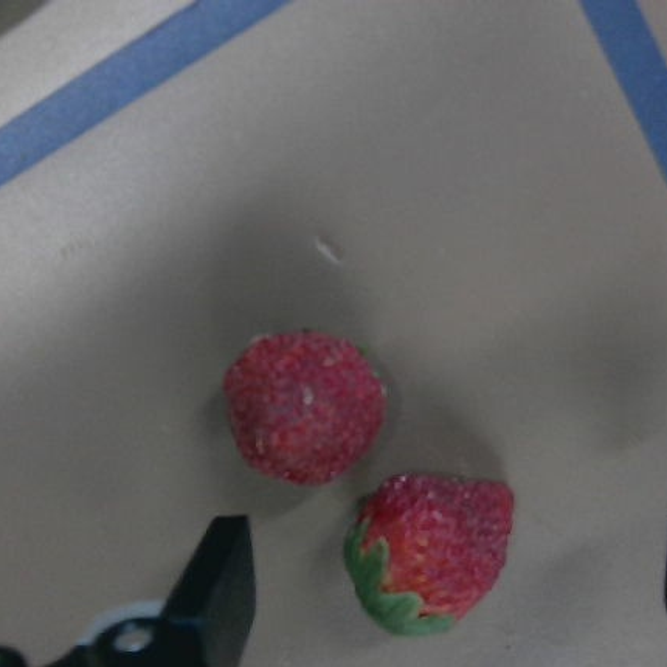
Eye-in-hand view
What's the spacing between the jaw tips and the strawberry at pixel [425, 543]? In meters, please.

0.024 m

